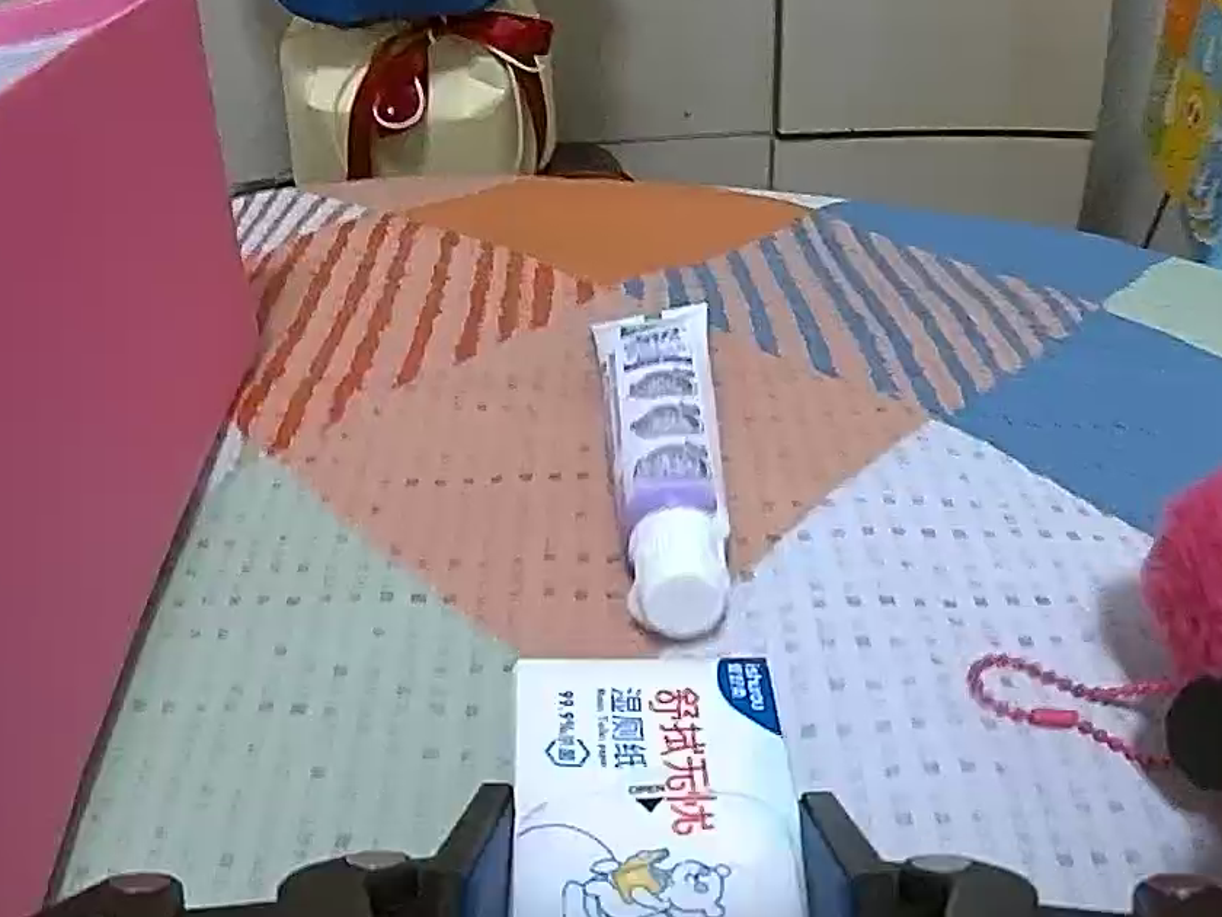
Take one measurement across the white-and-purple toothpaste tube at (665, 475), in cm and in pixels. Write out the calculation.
Real size ≈ 2.3 cm
Opposite edges: (612, 481), (722, 470)
Size in the image = √((722 − 612)² + (481 − 470)²) = 111 px
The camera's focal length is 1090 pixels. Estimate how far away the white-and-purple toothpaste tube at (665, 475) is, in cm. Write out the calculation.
Depth = focal length × real size / size in the image = 1090 × 2.3 / 111 = 22.6 cm
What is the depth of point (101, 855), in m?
0.17
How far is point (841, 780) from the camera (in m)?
0.18
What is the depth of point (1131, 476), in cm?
25.7
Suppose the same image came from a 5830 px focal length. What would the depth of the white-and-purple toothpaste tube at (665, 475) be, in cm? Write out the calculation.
Depth = focal length × real size / size in the image = 5830 × 2.3 / 111 = 120.8 cm
